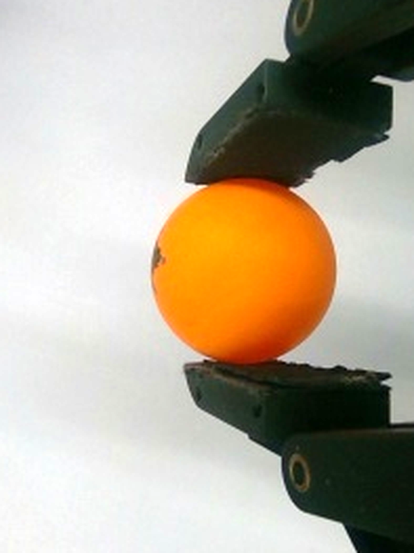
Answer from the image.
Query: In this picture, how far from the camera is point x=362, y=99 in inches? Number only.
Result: 2.9
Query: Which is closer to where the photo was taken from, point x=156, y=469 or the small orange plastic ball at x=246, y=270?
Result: small orange plastic ball at x=246, y=270
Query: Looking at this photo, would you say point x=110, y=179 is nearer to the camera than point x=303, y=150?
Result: No.
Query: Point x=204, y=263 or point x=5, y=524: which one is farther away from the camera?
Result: point x=5, y=524
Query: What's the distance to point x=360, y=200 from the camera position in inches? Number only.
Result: 8.6
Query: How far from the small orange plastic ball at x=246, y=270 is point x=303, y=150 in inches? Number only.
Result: 0.9
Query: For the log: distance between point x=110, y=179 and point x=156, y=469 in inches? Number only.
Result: 6.4
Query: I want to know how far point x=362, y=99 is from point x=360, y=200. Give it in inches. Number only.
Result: 6.0
